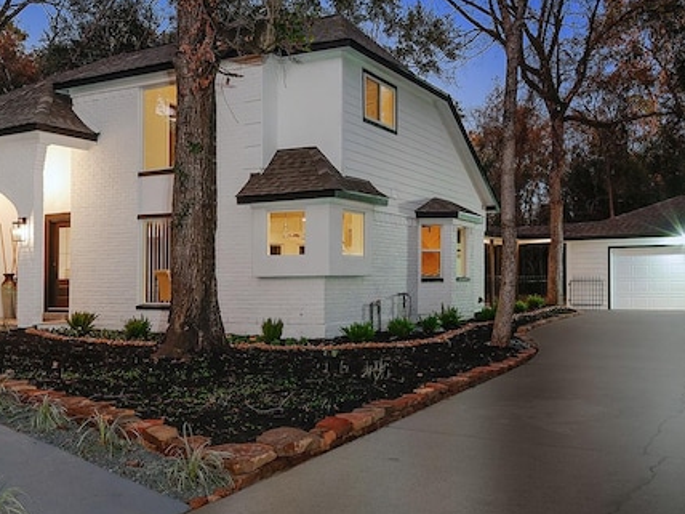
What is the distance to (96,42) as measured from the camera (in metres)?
19.7

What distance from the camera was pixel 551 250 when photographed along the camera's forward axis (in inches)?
871

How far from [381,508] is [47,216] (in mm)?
12474

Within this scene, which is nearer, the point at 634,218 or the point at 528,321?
the point at 528,321

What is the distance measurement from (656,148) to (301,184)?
80.6ft

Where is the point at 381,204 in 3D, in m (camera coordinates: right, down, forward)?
(0.68, -0.94, 12.58)

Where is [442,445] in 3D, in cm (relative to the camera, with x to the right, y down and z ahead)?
(75, 142, 541)

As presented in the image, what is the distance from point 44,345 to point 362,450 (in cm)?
676

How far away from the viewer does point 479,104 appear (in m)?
33.7

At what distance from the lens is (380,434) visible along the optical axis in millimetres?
5718

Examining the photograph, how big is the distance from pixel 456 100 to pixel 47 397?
27072mm

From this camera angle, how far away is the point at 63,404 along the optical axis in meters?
5.75

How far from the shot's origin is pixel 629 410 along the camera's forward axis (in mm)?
6719

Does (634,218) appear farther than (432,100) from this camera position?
Yes

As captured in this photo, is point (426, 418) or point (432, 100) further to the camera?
point (432, 100)

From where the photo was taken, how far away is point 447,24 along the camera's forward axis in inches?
851

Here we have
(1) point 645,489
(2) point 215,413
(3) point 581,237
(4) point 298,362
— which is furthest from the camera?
(3) point 581,237

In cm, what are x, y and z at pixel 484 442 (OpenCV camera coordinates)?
(107, 141, 551)

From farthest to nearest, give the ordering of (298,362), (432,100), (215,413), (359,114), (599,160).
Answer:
(599,160) → (432,100) → (359,114) → (298,362) → (215,413)

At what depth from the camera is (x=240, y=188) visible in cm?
1239

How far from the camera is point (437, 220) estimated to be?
1519cm

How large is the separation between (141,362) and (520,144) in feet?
87.5

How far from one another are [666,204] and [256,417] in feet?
70.0
